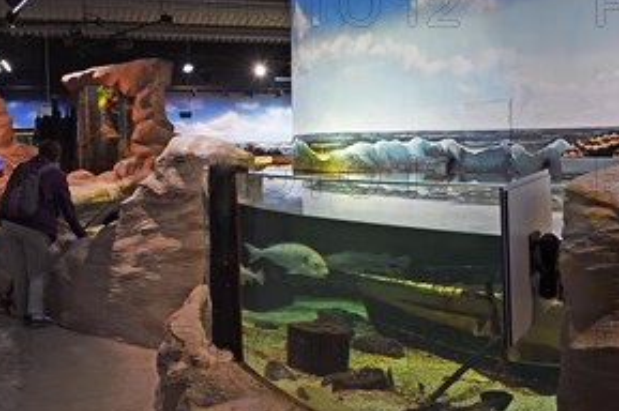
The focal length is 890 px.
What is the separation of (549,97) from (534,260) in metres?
4.66

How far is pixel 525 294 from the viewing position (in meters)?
1.83

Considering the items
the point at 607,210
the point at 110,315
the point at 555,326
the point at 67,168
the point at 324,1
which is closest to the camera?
the point at 607,210

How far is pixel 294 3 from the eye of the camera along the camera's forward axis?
990cm

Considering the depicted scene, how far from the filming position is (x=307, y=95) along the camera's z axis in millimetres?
9677

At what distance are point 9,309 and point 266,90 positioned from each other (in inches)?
660

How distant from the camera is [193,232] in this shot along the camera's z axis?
639 centimetres

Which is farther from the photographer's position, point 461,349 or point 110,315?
point 110,315

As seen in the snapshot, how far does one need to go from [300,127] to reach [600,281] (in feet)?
27.0

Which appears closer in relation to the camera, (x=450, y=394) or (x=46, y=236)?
(x=450, y=394)

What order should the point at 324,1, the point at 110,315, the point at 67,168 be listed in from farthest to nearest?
the point at 67,168 → the point at 324,1 → the point at 110,315

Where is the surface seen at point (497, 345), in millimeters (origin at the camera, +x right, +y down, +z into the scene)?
(601, 447, 2781)

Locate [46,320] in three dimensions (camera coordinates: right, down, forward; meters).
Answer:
(-2.05, 0.90, 7.10)

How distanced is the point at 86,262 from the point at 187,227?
99 cm

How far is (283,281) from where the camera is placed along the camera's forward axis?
403cm

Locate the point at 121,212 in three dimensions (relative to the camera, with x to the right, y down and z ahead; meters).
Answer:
(-1.39, 0.06, 6.74)

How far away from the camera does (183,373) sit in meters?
4.33

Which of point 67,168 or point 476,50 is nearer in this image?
point 476,50

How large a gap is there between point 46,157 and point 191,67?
48.5 feet

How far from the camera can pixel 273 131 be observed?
80.1 ft

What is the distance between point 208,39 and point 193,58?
675 millimetres

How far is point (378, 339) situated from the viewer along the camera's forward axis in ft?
10.8

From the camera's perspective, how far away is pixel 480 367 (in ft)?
9.57
